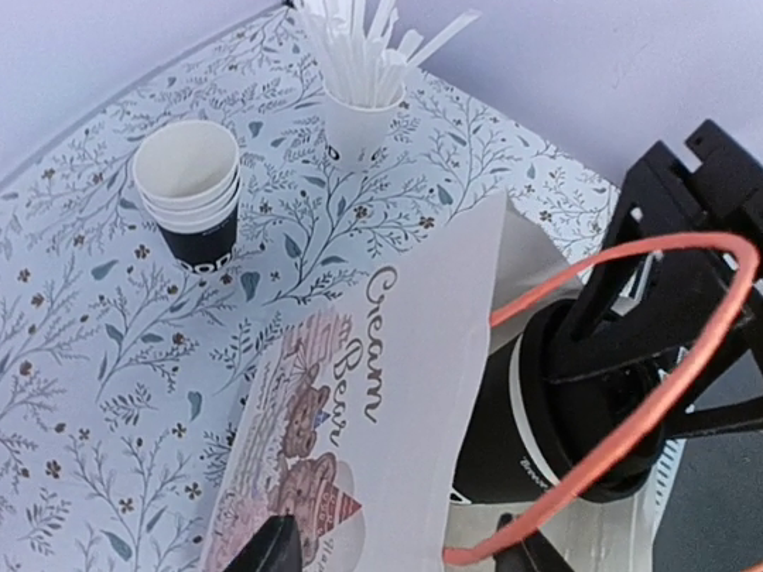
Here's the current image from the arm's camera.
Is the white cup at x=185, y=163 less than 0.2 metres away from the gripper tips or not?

No

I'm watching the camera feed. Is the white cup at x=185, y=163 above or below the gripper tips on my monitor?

Above

